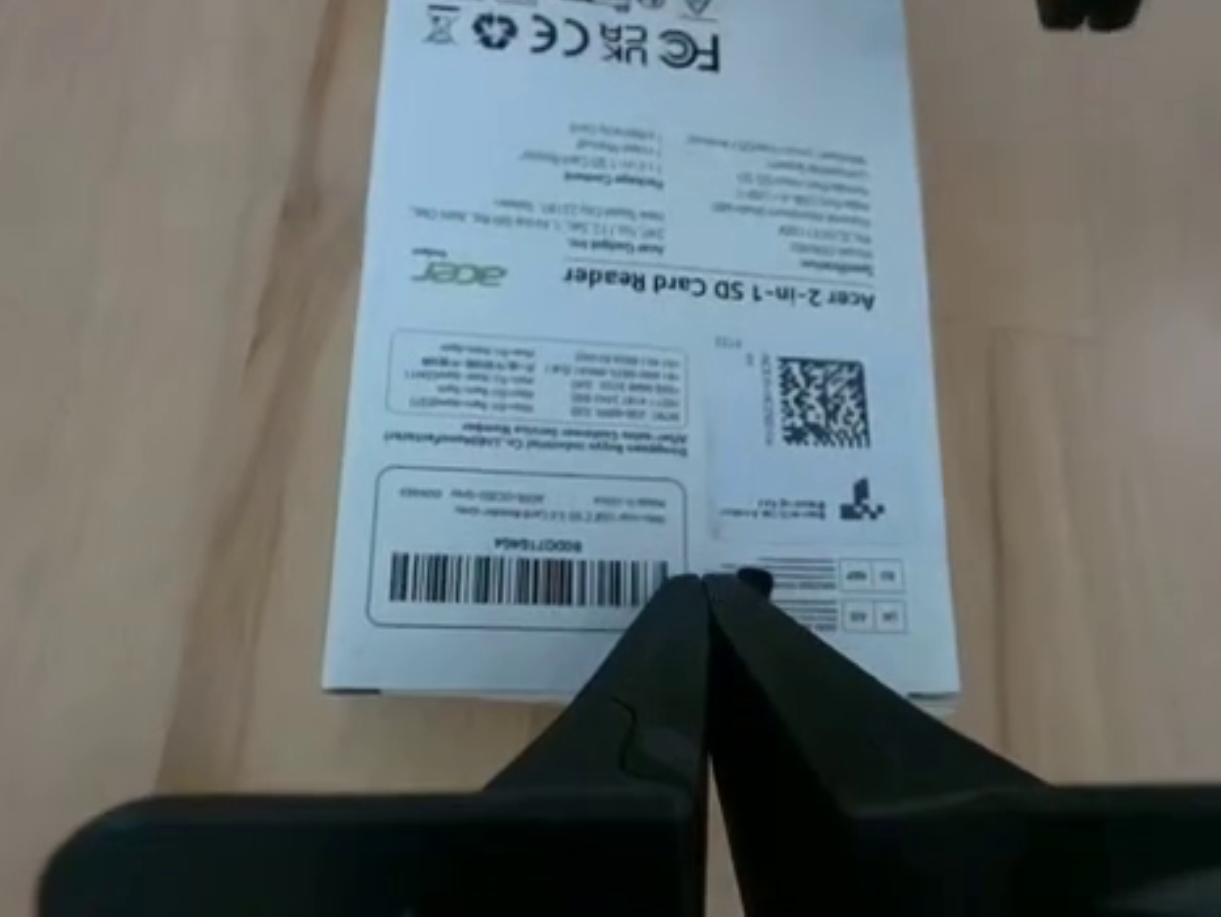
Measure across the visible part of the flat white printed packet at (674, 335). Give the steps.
Real size ≈ 8.9 cm
Opposite edges: (356, 332), (930, 339)
Size in the image = √((930 − 356)² + (339 − 332)²) = 574 px
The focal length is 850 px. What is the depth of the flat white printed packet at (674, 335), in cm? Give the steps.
Depth = focal length × real size ÷ size in the image = 850 × 8.9 ÷ 574 = 13.2 cm
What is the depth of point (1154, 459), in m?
0.14
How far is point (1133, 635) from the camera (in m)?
0.13
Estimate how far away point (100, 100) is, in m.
0.13
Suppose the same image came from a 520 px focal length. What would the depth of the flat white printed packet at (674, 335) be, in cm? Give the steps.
Depth = focal length × real size ÷ size in the image = 520 × 8.9 ÷ 574 = 8.1 cm
